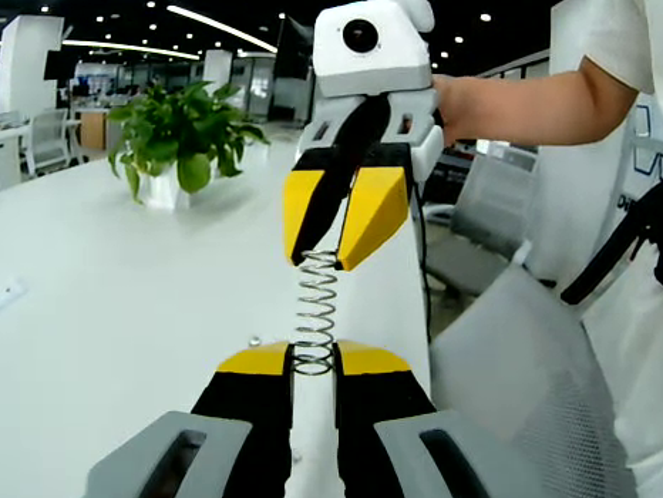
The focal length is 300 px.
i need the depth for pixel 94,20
approximately 3.13 m
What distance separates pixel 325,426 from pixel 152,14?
approximately 6.52 m
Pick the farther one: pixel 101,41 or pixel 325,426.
pixel 101,41
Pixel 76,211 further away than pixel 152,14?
no
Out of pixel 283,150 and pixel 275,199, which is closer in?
pixel 275,199
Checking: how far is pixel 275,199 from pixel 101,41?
approximately 6.89 m
